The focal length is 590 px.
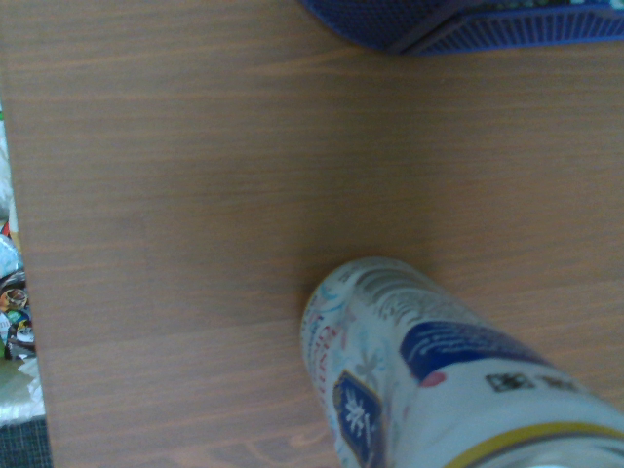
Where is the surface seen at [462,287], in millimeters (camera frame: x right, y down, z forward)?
(60, 23, 237)

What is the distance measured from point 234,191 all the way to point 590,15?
13.0 cm

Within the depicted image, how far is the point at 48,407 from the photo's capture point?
0.222 meters

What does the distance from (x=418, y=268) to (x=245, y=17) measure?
0.115 m

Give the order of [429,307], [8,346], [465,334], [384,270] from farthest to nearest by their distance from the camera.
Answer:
[8,346] → [384,270] → [429,307] → [465,334]

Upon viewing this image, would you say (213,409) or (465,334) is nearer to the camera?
(465,334)

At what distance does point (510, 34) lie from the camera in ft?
0.639

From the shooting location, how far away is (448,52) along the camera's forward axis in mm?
218

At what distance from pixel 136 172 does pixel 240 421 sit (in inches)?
4.10

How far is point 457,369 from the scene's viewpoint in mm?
110

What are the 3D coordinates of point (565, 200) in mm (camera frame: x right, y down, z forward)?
(101, -11, 239)

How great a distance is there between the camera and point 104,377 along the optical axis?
22.3cm

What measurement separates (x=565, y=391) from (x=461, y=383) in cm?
1.7

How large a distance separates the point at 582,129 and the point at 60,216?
201 millimetres

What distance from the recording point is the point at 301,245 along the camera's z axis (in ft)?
0.743

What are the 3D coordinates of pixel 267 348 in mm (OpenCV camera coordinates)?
(-18, 47, 230)

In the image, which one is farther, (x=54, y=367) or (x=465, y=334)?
(x=54, y=367)

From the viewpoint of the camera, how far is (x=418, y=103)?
0.740 feet

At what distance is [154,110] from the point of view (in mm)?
213

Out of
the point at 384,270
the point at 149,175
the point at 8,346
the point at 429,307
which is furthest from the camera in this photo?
the point at 8,346

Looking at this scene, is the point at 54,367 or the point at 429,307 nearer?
the point at 429,307

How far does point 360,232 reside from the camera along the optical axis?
0.751ft

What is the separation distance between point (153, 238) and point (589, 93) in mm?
177
